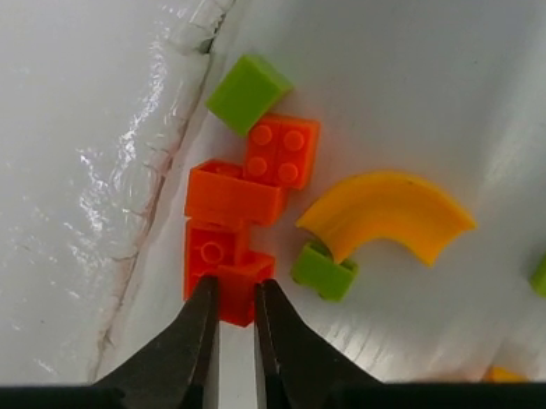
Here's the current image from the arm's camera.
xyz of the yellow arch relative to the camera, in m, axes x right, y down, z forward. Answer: (0.039, -0.002, 0.137)
